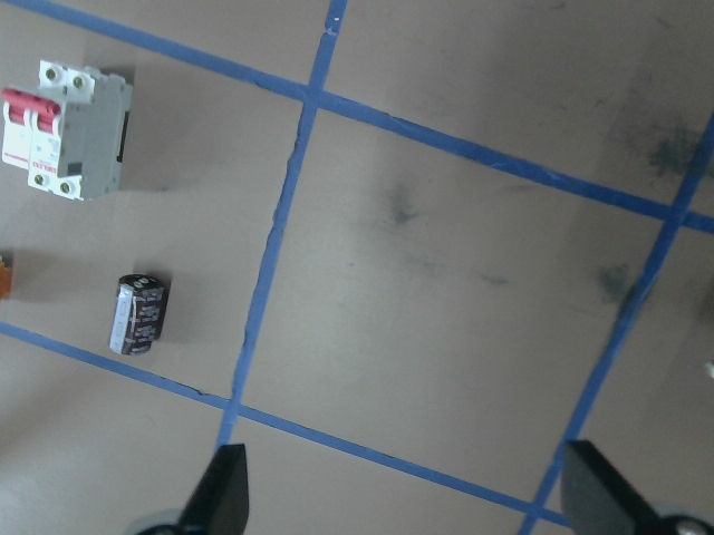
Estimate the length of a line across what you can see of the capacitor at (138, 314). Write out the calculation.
True span ≈ 5.5 cm
Edge pixels: (133, 353), (145, 276)
Span in the image = √((145 − 133)² + (353 − 276)²) = 78 px
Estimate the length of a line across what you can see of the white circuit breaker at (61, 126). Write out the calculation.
True span ≈ 7.8 cm
Edge pixels: (53, 193), (70, 66)
Span in the image = √((70 − 53)² + (193 − 66)²) = 128 px
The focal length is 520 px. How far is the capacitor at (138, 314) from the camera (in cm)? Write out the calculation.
Distance from the camera = focal length × true span ÷ span in the image = 520 × 5.5 ÷ 78 = 36.7 cm
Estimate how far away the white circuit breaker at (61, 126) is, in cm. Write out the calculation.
Distance from the camera = focal length × true span ÷ span in the image = 520 × 7.8 ÷ 128 = 31.7 cm
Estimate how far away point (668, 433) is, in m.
0.36
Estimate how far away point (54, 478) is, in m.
0.43
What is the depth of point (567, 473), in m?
0.14
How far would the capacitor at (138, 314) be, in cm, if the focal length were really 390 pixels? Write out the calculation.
Distance from the camera = focal length × true span ÷ span in the image = 390 × 5.5 ÷ 78 = 27.5 cm
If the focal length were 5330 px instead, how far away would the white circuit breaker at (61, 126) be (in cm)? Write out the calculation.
Distance from the camera = focal length × true span ÷ span in the image = 5330 × 7.8 ÷ 128 = 324.8 cm
